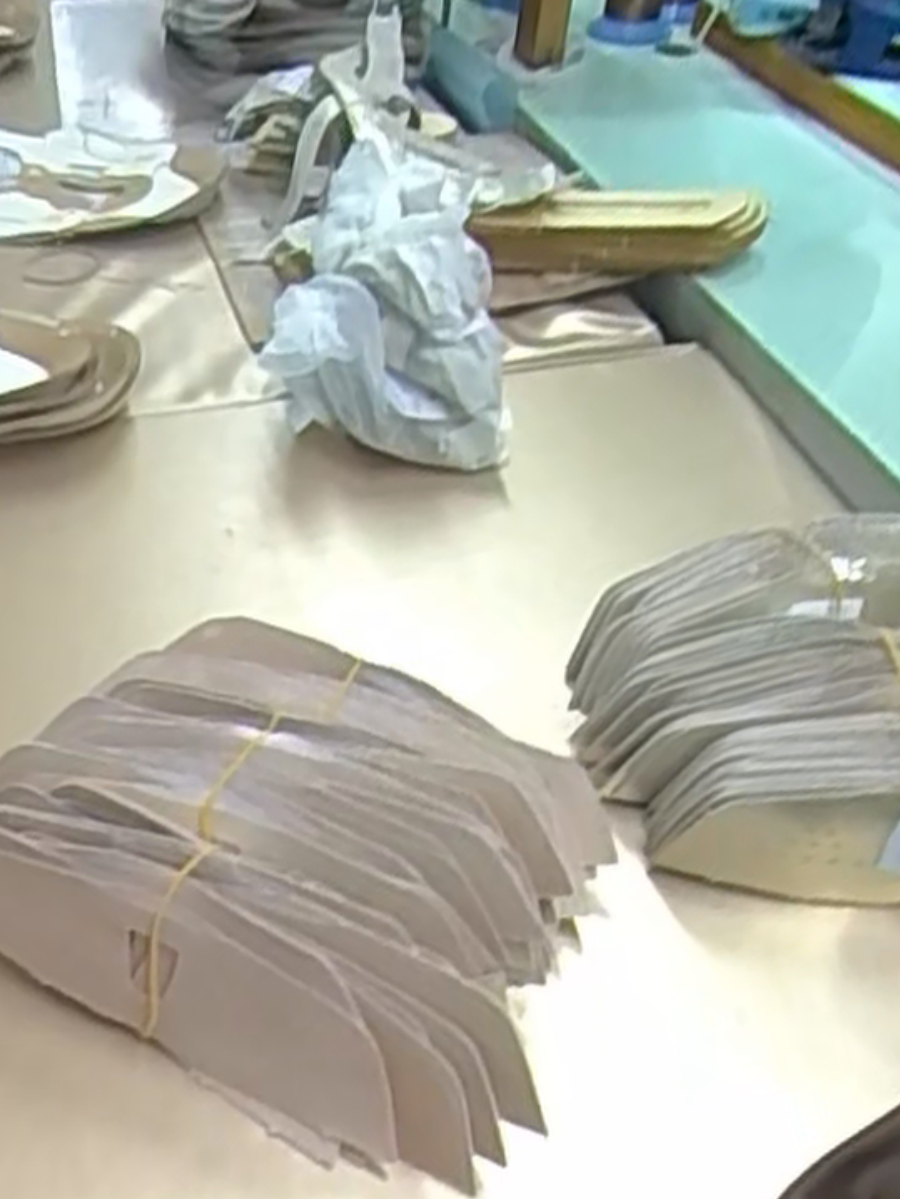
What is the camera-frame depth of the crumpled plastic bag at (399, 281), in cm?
69.6
